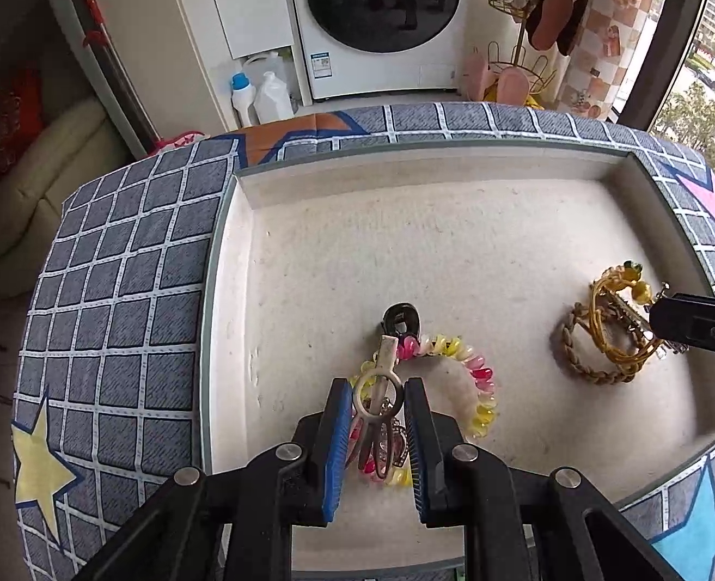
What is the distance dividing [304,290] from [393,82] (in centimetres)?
124.5

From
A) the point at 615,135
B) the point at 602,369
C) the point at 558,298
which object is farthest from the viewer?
the point at 615,135

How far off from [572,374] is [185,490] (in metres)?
0.173

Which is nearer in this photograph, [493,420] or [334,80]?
[493,420]

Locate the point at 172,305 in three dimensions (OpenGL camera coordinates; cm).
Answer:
(-11.9, -0.9, -19.3)

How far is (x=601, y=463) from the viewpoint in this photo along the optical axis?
0.121 m

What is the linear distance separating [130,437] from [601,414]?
0.267 metres

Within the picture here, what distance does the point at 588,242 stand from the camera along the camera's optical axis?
18.0 cm

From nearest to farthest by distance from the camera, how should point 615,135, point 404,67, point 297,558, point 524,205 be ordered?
point 297,558, point 524,205, point 615,135, point 404,67

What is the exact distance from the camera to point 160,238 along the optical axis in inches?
8.68

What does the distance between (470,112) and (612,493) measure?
0.947ft

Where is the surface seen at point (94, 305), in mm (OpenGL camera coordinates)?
(-204, -9, -202)

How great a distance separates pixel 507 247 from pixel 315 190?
0.124m

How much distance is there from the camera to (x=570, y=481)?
2.29 inches

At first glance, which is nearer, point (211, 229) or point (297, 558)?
point (297, 558)

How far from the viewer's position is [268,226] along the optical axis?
0.209 m

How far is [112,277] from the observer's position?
8.29 inches

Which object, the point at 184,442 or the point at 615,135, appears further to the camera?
the point at 615,135

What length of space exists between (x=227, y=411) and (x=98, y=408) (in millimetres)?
115

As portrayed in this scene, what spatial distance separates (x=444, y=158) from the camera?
0.637ft

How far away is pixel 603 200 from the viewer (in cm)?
19.6

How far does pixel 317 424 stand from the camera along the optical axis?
3.81 inches

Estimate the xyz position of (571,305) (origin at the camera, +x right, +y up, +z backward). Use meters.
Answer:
(0.120, -0.008, -0.162)
